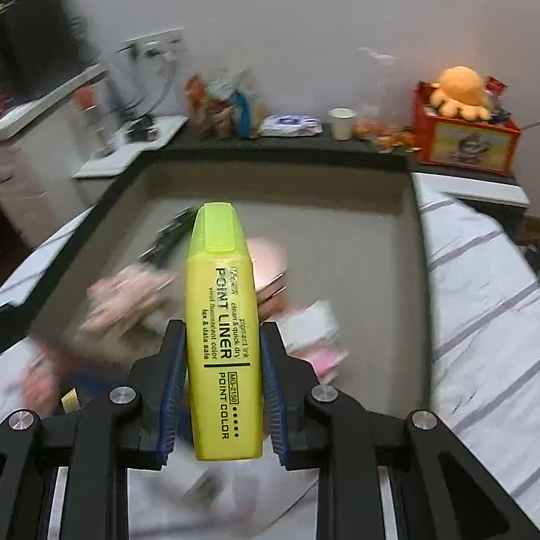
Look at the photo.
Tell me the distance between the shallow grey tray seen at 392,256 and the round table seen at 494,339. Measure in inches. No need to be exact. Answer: ~5 in.
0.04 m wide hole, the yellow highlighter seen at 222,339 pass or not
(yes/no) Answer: Yes.
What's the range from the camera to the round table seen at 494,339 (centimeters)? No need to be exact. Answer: ~19 cm.
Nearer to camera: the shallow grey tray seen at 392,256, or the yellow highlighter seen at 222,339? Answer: The yellow highlighter.
